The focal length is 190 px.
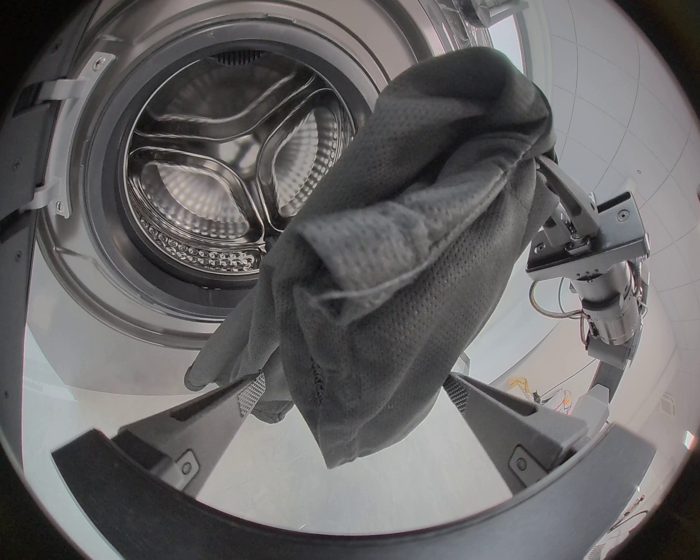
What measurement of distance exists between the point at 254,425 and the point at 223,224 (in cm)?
50.5

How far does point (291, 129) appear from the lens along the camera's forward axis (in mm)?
330

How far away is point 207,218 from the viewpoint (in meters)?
0.368

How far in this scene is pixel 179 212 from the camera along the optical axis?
0.314m

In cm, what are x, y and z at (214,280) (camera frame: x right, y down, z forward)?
(-20.1, 0.2, 24.6)

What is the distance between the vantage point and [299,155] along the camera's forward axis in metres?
0.394

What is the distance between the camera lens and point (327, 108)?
0.338 m

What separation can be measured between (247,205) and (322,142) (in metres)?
0.241

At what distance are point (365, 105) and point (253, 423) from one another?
0.629 meters

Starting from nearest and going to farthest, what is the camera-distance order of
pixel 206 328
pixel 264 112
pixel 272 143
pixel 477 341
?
pixel 206 328 → pixel 264 112 → pixel 272 143 → pixel 477 341

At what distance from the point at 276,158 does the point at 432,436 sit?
4.129ft

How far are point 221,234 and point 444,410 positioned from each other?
4.722 feet

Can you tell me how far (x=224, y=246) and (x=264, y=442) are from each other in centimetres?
50.0

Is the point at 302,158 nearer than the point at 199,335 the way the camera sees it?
No

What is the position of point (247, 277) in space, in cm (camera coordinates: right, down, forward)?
(-16.5, -0.2, 28.1)

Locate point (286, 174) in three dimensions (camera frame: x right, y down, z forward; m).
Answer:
(-0.153, -0.254, 0.408)

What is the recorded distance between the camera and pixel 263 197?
41.1 centimetres

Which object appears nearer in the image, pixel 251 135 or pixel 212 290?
pixel 212 290

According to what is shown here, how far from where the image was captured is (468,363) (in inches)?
81.05

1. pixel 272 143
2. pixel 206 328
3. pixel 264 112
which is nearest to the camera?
pixel 206 328

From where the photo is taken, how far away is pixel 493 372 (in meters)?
1.484

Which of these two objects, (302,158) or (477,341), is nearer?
(302,158)

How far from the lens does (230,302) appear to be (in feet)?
0.775
